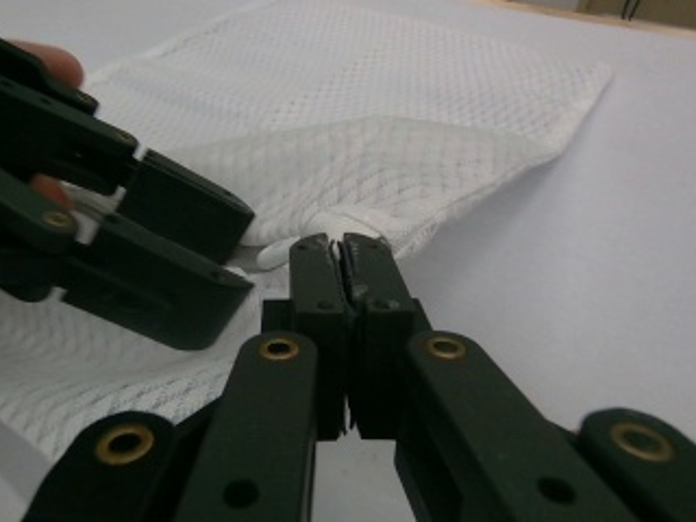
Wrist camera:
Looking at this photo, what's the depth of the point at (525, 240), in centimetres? I'd estimate 21.1 cm.
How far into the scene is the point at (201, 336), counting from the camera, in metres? I'd say 0.107 m.
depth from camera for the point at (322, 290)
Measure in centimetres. The point at (322, 290) sits about 8.8 cm away.
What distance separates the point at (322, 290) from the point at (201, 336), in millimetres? 37 mm
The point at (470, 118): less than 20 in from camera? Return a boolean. True
